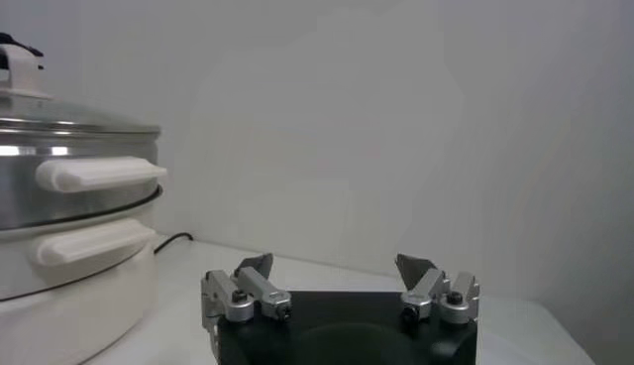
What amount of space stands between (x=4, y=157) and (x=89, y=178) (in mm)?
54

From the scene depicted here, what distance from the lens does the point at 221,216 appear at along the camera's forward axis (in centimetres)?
63.1

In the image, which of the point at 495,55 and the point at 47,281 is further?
the point at 495,55

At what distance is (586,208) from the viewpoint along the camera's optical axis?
479mm

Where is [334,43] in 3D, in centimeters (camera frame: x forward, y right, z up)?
(52.9, 2.2, 23.0)

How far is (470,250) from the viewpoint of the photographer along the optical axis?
52.8cm

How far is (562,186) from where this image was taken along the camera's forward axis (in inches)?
18.99

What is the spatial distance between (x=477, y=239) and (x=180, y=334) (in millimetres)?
449

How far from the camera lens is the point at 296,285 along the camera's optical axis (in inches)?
19.95

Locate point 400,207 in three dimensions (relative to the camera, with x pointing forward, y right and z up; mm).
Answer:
(544, 134, -40)

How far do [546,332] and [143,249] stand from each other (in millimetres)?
524

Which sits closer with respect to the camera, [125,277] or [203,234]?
[125,277]

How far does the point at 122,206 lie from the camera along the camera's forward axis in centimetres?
30.8

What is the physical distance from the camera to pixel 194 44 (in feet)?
1.94

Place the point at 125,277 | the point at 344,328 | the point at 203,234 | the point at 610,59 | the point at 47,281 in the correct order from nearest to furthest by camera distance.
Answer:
the point at 344,328, the point at 47,281, the point at 125,277, the point at 610,59, the point at 203,234

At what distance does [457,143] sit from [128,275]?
47.6 cm

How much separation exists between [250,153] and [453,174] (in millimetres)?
352

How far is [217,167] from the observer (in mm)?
616

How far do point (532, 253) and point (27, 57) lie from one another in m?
0.69

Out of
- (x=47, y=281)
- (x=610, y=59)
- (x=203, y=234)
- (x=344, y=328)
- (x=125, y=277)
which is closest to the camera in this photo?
(x=344, y=328)

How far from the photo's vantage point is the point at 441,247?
53.9 cm

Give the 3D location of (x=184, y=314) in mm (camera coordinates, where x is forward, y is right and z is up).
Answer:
(402, -169, -163)

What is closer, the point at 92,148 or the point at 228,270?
the point at 92,148
